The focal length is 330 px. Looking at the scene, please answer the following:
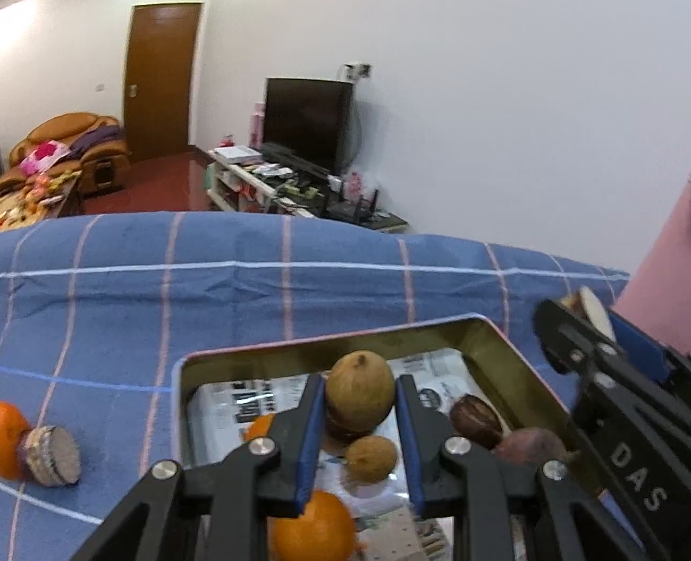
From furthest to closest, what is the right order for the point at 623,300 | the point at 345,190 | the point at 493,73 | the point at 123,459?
the point at 345,190 > the point at 493,73 > the point at 623,300 > the point at 123,459

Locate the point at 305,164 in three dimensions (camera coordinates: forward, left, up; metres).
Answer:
(1.581, 0.207, 0.593)

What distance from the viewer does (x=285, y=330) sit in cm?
21.8

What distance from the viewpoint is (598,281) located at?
0.946ft

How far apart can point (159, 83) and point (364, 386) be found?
4.427 meters

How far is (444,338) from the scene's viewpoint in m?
0.219

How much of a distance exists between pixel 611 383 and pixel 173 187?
10.663ft

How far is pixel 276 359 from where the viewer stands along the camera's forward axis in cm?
17.3

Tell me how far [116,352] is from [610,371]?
0.876 ft

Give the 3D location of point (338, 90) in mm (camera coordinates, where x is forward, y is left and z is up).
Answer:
(1283, 38, 858)

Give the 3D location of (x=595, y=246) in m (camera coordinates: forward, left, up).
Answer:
(0.776, -0.757, 0.120)

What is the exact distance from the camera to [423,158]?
1.220 m

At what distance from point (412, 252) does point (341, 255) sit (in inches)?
2.25

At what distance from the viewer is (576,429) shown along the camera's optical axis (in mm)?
60

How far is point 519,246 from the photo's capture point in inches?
39.12

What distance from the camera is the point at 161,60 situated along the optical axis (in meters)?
2.807

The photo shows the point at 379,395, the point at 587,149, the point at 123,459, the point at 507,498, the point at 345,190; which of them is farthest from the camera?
the point at 345,190

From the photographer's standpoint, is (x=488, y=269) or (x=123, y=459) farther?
(x=488, y=269)

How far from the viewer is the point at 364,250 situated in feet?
0.800

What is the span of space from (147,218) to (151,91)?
419.2 cm

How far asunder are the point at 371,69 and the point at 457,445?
1607mm

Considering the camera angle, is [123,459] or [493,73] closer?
[123,459]

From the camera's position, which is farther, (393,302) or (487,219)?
(487,219)
